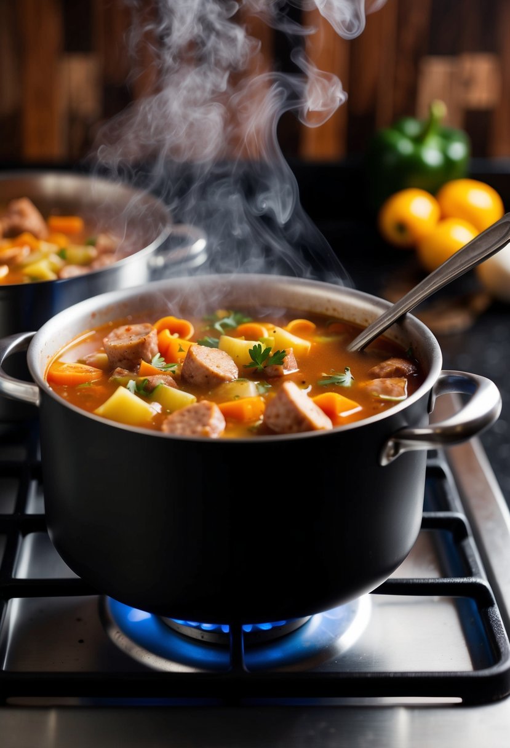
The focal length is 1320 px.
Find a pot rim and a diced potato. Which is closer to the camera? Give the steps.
Pot rim: pixel (248, 279), depth ≈ 77.7 cm
Diced potato: pixel (125, 408), depth ≈ 68.7 cm
Comparison: 68.7 < 77.7
Closer: diced potato
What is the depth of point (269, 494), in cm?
59.5
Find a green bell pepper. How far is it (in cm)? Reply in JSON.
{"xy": [416, 155], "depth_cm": 125.9}
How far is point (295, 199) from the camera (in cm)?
130.7
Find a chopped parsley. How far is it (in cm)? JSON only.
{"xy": [226, 321], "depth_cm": 80.1}
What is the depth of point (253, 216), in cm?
127.4
